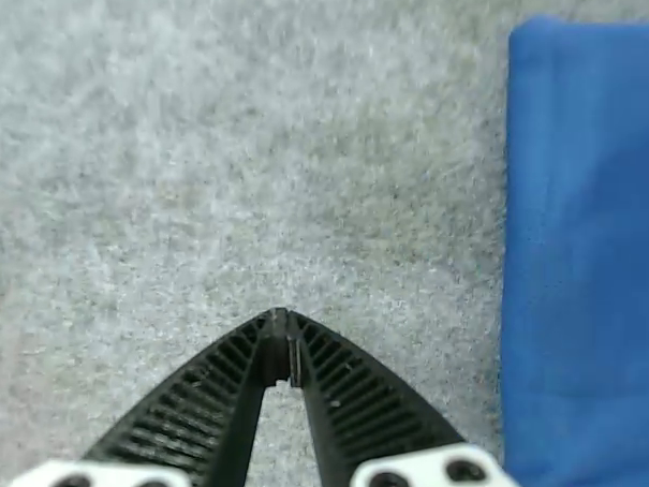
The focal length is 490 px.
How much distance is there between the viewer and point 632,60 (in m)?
0.122

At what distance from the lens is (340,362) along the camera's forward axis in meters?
0.107

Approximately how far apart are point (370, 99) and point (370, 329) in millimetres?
72

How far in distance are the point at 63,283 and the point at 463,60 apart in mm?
136

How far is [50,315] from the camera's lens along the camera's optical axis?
0.153m

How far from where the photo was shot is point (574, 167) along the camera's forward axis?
0.422 feet

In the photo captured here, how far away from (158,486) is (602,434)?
136 millimetres

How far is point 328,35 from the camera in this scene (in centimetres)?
13.4

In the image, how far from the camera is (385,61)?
137 millimetres

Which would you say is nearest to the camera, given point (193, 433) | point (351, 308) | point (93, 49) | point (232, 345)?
point (193, 433)

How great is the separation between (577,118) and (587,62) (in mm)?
13

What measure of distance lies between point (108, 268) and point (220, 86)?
0.214ft

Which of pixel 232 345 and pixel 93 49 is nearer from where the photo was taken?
pixel 232 345

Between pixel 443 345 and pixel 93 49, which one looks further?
pixel 443 345

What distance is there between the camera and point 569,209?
13.1cm

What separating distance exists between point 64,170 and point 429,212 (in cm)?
10.9

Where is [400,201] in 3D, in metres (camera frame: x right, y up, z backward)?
(0.023, 0.013, -0.147)

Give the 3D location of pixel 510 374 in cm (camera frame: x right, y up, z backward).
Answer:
(5.6, -4.0, -15.0)

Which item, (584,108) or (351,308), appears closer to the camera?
(584,108)

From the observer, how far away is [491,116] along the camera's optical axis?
143 mm

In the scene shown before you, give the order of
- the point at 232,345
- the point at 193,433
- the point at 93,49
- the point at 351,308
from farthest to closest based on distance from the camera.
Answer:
the point at 351,308 > the point at 93,49 > the point at 232,345 > the point at 193,433

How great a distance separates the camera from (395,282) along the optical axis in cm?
15.5

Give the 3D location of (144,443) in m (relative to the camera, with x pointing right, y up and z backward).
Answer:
(-0.030, -0.033, -0.081)
